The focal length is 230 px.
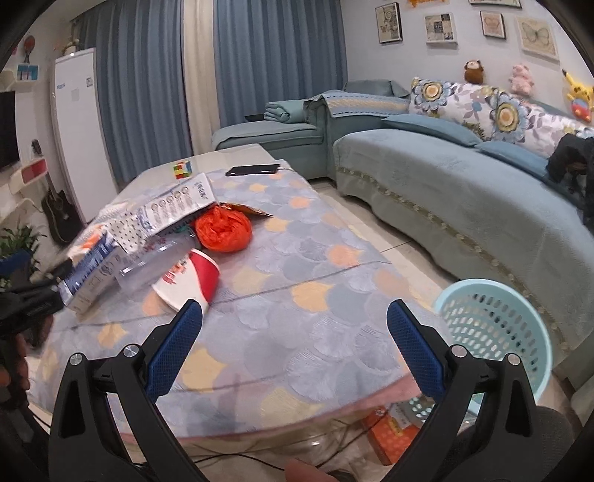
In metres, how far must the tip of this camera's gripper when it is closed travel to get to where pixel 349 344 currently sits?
0.11

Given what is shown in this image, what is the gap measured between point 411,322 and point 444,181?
30.99 inches

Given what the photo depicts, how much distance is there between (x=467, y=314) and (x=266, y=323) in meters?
0.40

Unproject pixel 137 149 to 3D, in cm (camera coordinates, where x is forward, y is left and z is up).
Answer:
(181.2, 165.3, 95.2)

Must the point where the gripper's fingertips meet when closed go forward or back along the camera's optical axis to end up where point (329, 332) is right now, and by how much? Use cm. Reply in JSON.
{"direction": "forward", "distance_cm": 8.7}

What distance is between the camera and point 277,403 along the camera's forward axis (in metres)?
0.16

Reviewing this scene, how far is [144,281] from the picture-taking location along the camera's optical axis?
276 mm

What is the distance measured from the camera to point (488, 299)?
318mm

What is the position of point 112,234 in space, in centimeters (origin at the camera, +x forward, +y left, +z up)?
(28.0, 29.6, 1.2)

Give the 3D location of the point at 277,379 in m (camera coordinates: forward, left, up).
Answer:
(0.176, 0.017, -0.122)

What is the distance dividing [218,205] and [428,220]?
0.79 m

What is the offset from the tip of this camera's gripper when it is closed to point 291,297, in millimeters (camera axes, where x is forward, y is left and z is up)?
(128, 8, -28)

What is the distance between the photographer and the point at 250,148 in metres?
1.08

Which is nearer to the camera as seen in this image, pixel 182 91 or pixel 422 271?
pixel 422 271

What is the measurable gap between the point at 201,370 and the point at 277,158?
4.533ft

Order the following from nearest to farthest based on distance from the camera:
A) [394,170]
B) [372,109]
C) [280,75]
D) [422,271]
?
[422,271]
[394,170]
[372,109]
[280,75]

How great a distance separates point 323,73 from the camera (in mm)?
2093

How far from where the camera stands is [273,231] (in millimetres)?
380

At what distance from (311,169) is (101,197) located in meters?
1.93

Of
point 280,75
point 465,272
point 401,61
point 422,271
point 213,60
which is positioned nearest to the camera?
point 465,272

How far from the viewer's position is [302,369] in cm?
18.3

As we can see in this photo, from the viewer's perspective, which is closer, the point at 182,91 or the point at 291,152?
the point at 291,152

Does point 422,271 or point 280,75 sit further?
point 280,75

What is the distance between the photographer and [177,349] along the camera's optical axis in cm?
7.6

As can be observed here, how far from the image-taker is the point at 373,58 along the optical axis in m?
1.67

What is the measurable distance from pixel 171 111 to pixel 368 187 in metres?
2.02

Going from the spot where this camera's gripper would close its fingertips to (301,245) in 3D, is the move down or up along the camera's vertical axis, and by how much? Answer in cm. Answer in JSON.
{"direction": "up", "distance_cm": 3.1}
